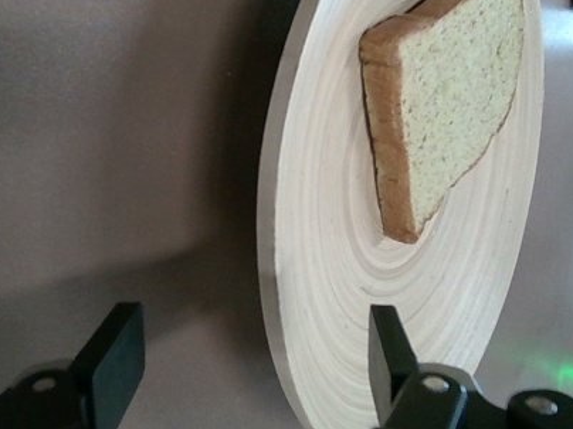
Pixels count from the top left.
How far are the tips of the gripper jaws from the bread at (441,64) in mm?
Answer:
roughly 174 mm
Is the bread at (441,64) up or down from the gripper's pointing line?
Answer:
up
